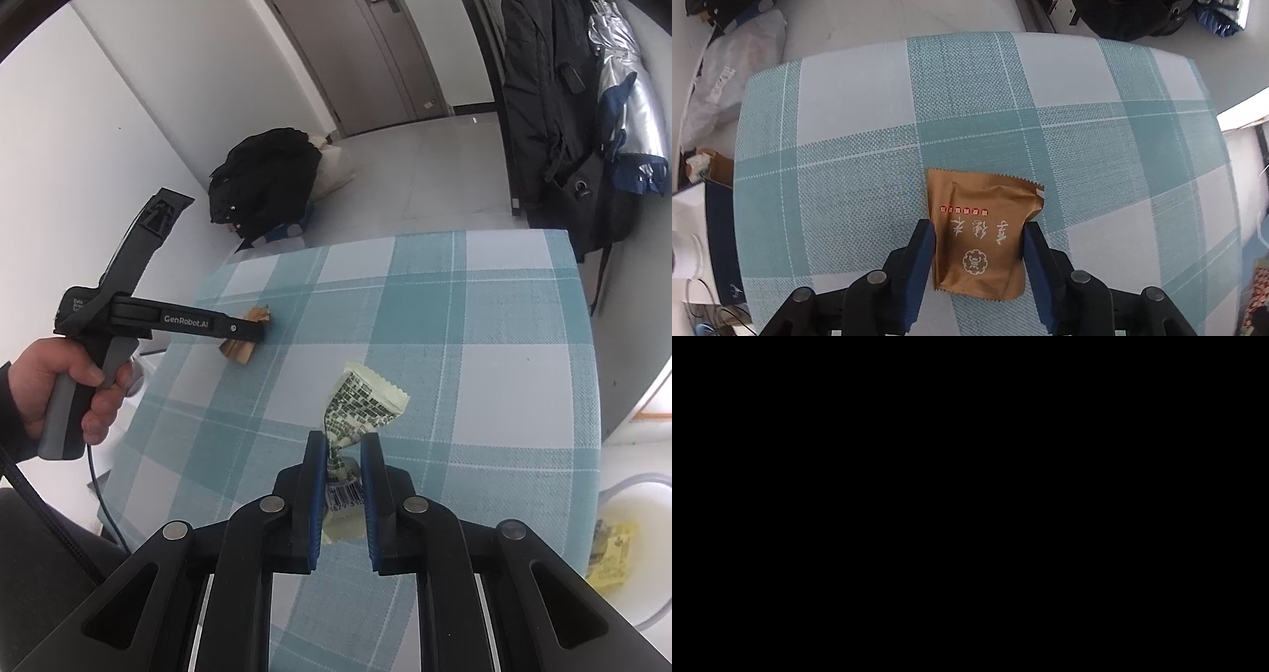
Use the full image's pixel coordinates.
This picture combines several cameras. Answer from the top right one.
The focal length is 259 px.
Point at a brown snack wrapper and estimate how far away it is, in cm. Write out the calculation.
Pixel: (984, 241)
Edges: (973, 297), (987, 172)
Size in pixels = √((987 − 973)² + (297 − 172)²) = 126 px
True size ≈ 6.2 cm
Depth = focal length × true size / size in pixels = 259 × 6.2 / 126 = 12.7 cm
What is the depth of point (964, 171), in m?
0.138
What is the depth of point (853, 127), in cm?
13.4
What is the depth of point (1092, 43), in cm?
17.6
